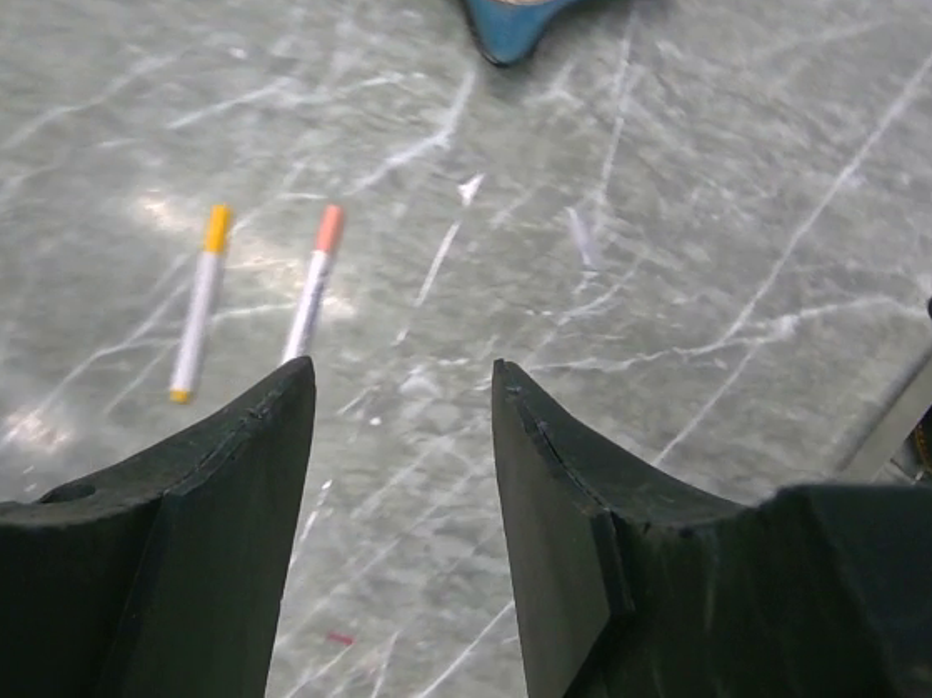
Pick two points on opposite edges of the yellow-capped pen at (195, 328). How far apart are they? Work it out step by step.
Actual size ≈ 12.5 cm
Endpoints: (179, 403), (223, 206)
Size in the image = √((223 − 179)² + (403 − 206)²) = 202 px
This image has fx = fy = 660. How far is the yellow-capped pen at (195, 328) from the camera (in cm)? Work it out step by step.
Distance from the camera = focal length × actual size / size in the image = 660 × 12.5 / 202 = 40.8 cm
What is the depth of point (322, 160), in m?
0.427
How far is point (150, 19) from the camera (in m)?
0.429
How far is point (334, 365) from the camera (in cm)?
41.1
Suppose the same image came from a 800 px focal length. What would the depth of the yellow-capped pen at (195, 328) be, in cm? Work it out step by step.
Distance from the camera = focal length × actual size / size in the image = 800 × 12.5 / 202 = 49.5 cm
